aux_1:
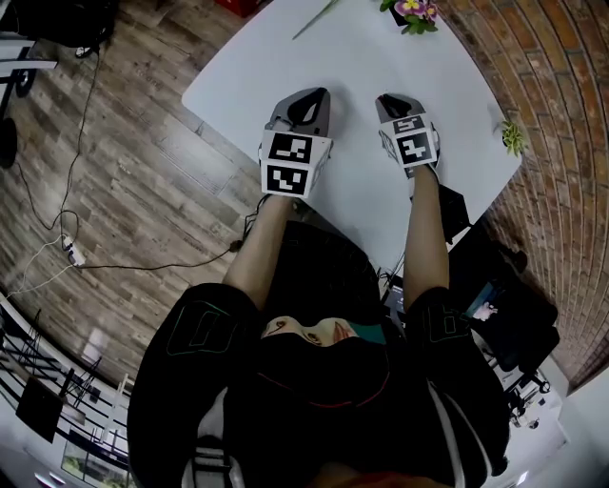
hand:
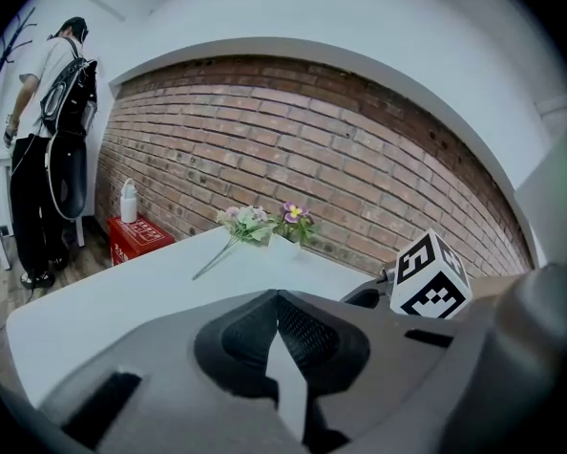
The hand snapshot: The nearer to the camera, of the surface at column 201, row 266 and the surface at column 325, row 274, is the surface at column 201, row 266.
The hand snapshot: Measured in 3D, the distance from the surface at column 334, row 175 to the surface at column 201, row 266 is 18.4in.
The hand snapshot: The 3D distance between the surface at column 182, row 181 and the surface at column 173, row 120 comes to 13.5in.
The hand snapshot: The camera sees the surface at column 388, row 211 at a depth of 18.1in.
